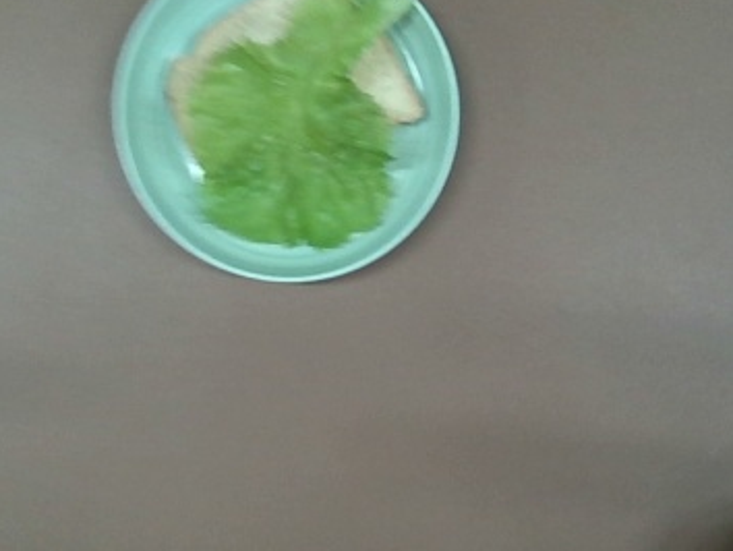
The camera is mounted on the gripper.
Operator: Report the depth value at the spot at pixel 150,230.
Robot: 49.3 centimeters
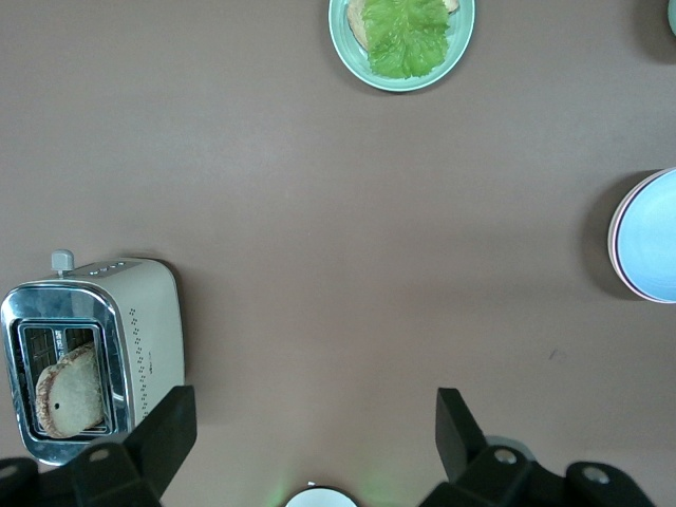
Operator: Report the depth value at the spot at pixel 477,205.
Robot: 62.0 centimeters
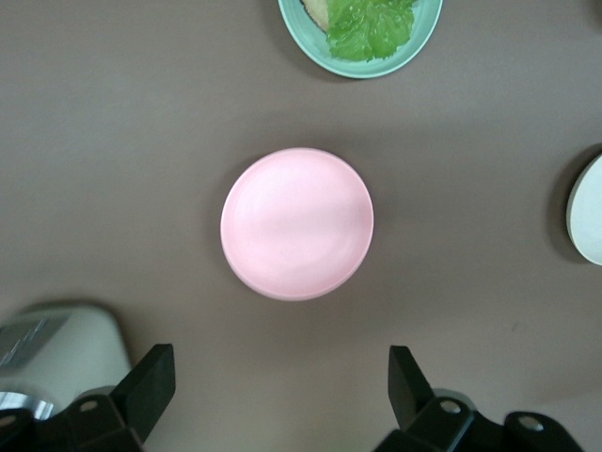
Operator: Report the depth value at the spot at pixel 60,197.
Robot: 43.3 centimeters
